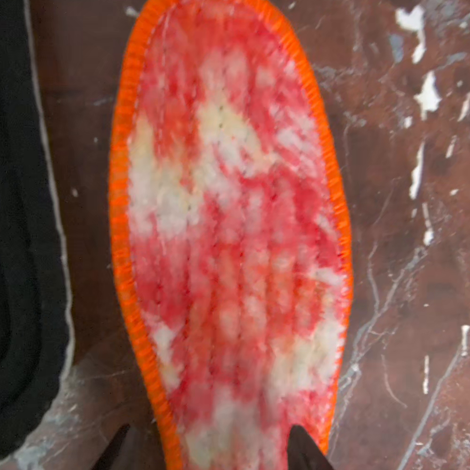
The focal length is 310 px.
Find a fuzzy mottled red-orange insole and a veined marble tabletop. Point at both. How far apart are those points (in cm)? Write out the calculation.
Fuzzy mottled red-orange insole: at (229, 227), depth ≈ 9.5 cm
Veined marble tabletop: at (448, 227), depth ≈ 12.0 cm
Difference across the image ≈ 8.5 cm
Depth difference = 12.0 - 9.5 = 2.5 cm
Distance = √(difference across the image² + depth difference²) = √(8.5² + 2.5²) = 8.9 cm
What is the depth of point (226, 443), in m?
0.10
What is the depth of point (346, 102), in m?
0.11
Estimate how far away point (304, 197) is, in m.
0.10
